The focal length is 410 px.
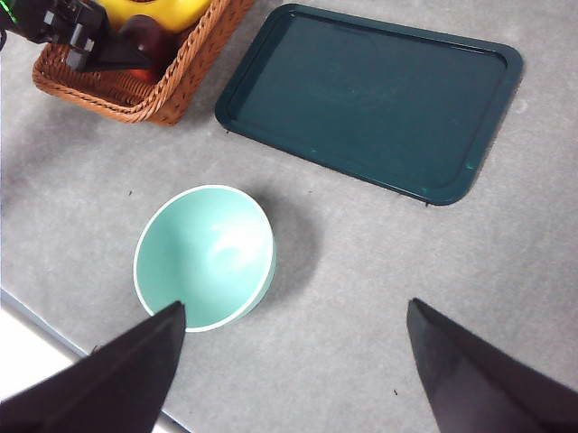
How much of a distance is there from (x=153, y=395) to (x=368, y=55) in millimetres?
383

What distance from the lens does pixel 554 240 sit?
1.008 ft

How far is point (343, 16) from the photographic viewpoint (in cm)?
42.7

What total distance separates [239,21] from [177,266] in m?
0.29

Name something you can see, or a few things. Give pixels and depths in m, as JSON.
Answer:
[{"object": "plum", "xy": [149, 37], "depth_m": 0.429}, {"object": "basket", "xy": [172, 86], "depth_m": 0.389}, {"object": "dark green tray", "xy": [370, 100], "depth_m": 0.388}]

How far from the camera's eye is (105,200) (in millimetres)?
439

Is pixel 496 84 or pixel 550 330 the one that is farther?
pixel 496 84

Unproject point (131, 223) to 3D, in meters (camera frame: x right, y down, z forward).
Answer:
(-0.169, 0.008, 0.420)

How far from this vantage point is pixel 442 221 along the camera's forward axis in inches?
13.17

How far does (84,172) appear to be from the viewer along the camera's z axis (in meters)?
0.46

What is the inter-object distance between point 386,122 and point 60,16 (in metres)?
0.30

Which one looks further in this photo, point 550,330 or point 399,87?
point 399,87

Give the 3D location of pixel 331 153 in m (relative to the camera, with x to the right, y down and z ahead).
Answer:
(0.033, -0.058, 0.379)

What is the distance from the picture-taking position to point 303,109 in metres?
0.41

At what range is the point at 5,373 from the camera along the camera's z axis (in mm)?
399

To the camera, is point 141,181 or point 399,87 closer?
point 399,87

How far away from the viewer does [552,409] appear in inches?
2.69

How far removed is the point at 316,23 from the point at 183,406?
39.5 cm
